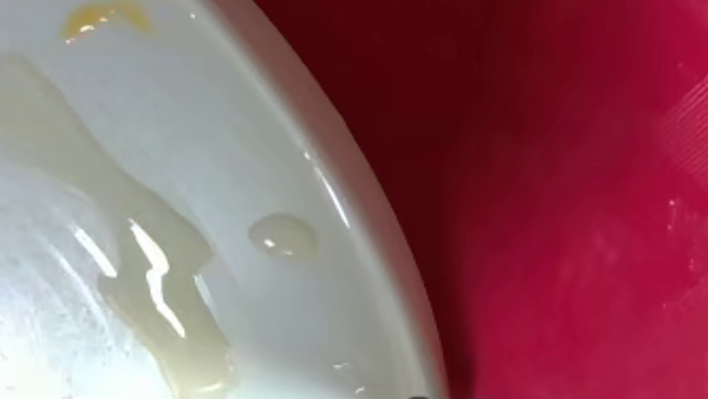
In the real scene, the point at (316, 56) and the plate near (34, 268) are separated by 6.2cm, point to point.
Looking at the point at (5, 200) and the point at (560, 213), what sits nearer the lens is the point at (560, 213).
Between the plate near (34, 268) and the point at (289, 24), the one that comes first in depth is the point at (289, 24).
The depth of the point at (268, 124) is 8.8cm.
Along the camera's viewing axis, the point at (151, 168) is 9.8cm out.
The distance of the point at (151, 168) from the point at (5, 200) is about 2.7cm.
